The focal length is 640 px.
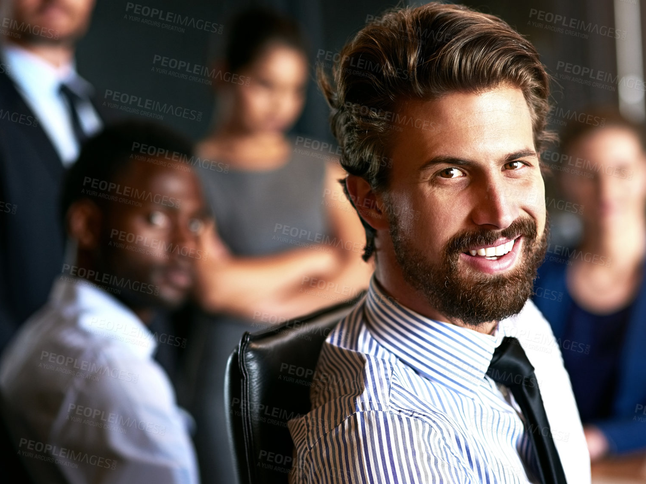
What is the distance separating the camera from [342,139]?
1.18 metres

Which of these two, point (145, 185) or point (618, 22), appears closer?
point (145, 185)

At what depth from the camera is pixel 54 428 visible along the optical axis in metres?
2.04

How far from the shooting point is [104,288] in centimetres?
229

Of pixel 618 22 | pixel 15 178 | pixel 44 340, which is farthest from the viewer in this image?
pixel 618 22

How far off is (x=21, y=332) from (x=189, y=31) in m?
1.45

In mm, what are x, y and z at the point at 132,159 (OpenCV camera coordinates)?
(-705, -305, 2391)

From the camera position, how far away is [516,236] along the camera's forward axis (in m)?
0.99

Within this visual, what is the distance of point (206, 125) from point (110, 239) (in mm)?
780

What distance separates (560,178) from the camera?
2.73 m

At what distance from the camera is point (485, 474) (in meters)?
0.90

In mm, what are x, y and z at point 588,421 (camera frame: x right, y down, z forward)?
(1067, 720, 2573)

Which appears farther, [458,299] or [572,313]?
[572,313]

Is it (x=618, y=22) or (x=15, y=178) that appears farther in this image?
(x=618, y=22)

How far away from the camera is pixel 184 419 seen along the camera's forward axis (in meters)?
2.54

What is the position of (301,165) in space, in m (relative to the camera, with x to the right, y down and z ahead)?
(-0.09, -0.34, 2.85)

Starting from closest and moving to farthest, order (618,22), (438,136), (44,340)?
(438,136) < (44,340) < (618,22)

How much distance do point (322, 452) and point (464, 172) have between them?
465 millimetres

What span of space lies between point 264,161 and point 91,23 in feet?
3.01

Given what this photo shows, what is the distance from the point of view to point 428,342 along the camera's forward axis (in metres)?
1.02

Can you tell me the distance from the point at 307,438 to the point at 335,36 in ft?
8.04

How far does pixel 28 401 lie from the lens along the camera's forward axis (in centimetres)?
202

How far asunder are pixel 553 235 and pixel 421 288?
2.10 metres
